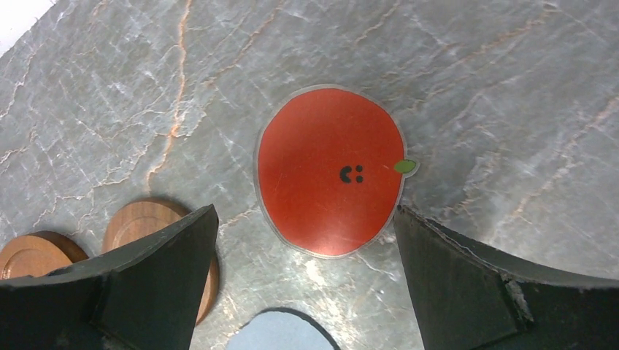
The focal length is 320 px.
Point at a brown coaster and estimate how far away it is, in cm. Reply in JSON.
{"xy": [147, 215], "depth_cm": 19.6}
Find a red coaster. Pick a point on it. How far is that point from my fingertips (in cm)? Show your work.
Where the fingertips would meet: pixel (304, 211), depth ≈ 15.0 cm
Red coaster: pixel (331, 163), depth ≈ 15.1 cm
Ahead = object depth - fingertip depth = 15.1 - 15.0 = 0.1 cm
Right of the fingertips ≈ 1.3 cm
Down from the fingertips ≈ -2.3 cm
Distance = sqrt(ahead^2 + right^2 + down^2) = sqrt(0.1^2 + 1.3^2 + (-2.3)^2) = 2.6 cm
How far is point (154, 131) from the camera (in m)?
0.196
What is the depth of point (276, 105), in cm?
16.8
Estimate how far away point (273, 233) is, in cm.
17.7
